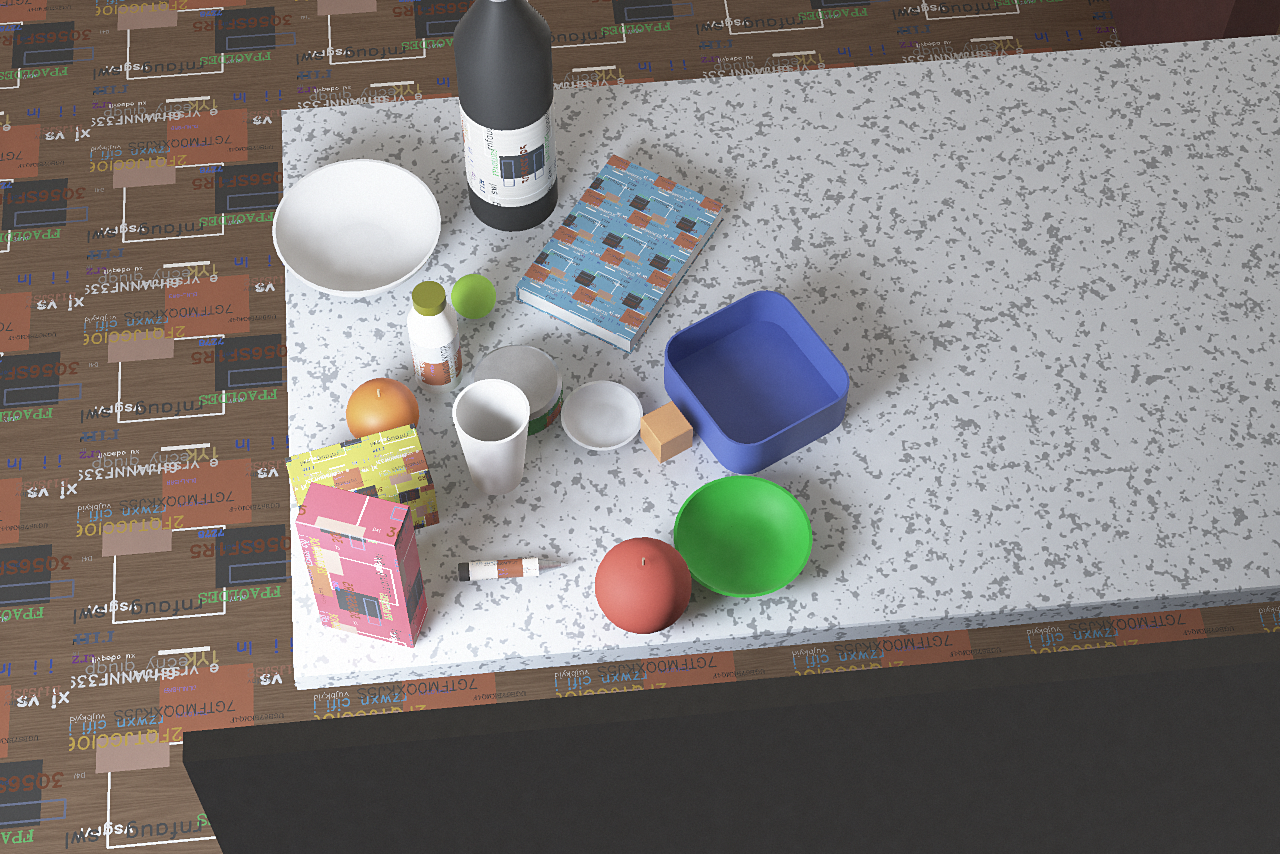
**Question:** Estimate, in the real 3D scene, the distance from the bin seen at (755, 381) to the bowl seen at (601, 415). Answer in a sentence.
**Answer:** I get 0.15 m.

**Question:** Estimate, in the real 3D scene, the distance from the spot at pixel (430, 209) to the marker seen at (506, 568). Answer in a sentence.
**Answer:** I get 0.39 m.

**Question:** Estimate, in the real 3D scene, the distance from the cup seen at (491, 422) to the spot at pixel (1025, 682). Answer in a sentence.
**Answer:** I get 0.73 m.

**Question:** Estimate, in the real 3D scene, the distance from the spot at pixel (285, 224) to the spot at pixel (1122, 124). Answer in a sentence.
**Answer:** I get 0.84 m.

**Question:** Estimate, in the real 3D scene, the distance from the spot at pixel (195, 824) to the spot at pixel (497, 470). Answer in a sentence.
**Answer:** I get 0.93 m.

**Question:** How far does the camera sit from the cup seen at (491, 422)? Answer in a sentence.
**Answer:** Its depth is about 1.97 m.

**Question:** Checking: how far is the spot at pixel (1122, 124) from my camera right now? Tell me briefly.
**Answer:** 2.21 m or so.

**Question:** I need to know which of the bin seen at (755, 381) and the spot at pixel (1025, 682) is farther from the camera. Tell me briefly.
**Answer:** The bin seen at (755, 381).

